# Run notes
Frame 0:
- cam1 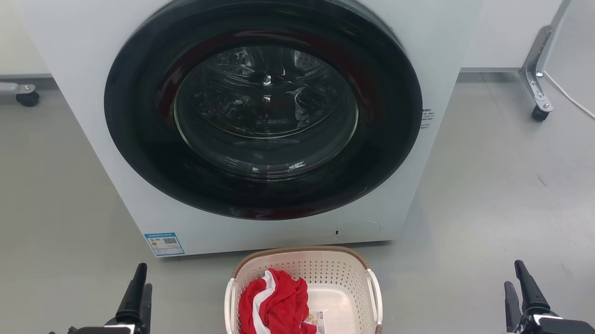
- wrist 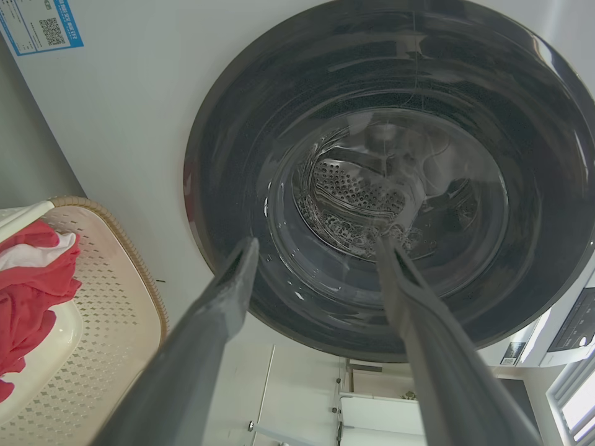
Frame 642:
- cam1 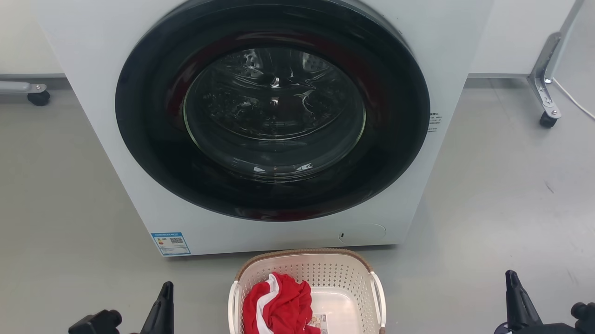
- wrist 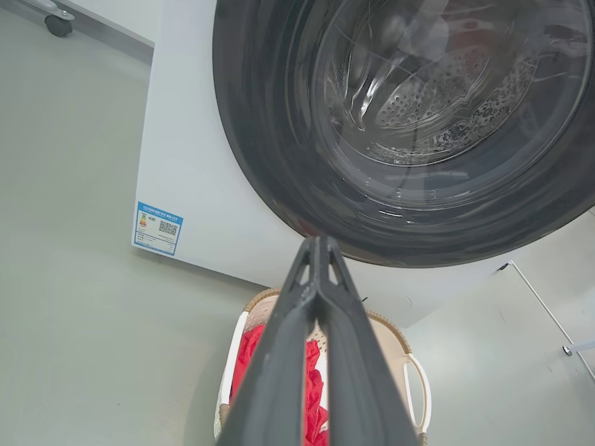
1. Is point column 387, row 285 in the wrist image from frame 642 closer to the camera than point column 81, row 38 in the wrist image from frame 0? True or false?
False.
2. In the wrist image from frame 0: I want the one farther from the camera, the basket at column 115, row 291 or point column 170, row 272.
point column 170, row 272
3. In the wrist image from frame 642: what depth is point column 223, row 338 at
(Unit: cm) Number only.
53.7
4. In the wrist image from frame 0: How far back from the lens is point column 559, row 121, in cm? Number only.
24.8
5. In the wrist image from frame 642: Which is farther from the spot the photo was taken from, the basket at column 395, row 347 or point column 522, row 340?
point column 522, row 340
